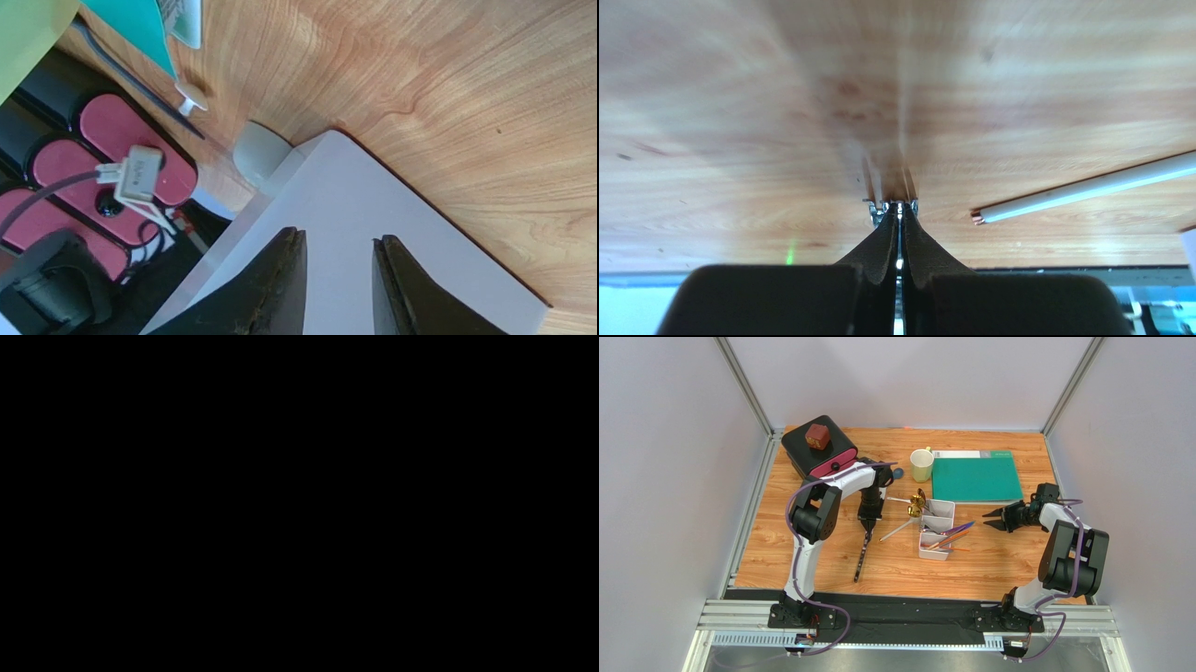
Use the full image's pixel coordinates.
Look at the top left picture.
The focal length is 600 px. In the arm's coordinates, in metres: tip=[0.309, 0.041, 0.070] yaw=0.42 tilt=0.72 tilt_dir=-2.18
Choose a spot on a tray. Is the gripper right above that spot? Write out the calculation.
Tray: pixel (445, 249)
Spot straight below the gripper: (461, 68)
Gap right in the picture ~ 0.026 m (measured parallel to the ground, though from here the point appears left of the landing spot)
Gap up in the picture ~ -0.128 m
Picture right, in the arm's axes = (cos(yaw), sin(yaw)) = (cos(0.42), sin(0.42)) = (0.913, 0.408)
Picture up, in the arm's axes = (-sin(yaw), cos(yaw)) = (-0.408, 0.913)
Move = gap right * picture right + gap up * picture up = 0.026 * (0.913, 0.408) + (-0.128) * (-0.408, 0.913) = (0.076, -0.106) m
Target = tip + move = (0.309, 0.041) + (0.076, -0.106) = (0.385, -0.065) m
Distance to move = sqrt(0.076**2 + (-0.106)**2) = 0.130 m
Lined up (within 0.02 m)? 0.130 >= 0.02, so no
